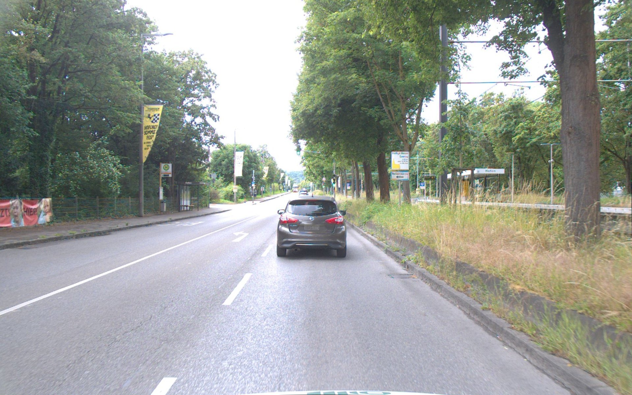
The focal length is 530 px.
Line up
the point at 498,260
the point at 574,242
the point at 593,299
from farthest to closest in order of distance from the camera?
the point at 574,242
the point at 498,260
the point at 593,299

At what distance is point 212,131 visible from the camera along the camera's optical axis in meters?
42.8

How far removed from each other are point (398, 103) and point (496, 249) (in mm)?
18544

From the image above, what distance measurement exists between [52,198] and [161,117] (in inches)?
477

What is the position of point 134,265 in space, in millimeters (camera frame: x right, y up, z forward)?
(-3996, -1451, 11398)

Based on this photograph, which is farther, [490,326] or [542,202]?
[542,202]

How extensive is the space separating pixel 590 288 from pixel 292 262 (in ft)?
25.4

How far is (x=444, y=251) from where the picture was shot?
10529 mm

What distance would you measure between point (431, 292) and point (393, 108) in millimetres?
20673

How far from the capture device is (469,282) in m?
8.51

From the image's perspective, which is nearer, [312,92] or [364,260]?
[364,260]

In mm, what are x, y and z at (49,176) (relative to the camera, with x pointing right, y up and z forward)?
(-12353, 753, 24183)

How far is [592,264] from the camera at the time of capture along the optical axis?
233 inches

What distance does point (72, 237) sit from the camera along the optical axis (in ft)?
61.3

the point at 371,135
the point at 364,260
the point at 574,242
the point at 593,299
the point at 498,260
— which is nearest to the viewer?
the point at 593,299

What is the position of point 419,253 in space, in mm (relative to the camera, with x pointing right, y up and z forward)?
(2101, -1217, 11358)

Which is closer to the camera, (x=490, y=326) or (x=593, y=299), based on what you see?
(x=593, y=299)

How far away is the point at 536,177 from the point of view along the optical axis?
1073 cm

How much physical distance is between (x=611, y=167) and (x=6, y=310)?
45.8m

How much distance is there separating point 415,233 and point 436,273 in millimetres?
4082

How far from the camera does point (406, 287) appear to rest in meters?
8.99

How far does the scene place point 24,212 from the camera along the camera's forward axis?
2040 cm

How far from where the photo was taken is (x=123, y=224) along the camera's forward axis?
2576 centimetres
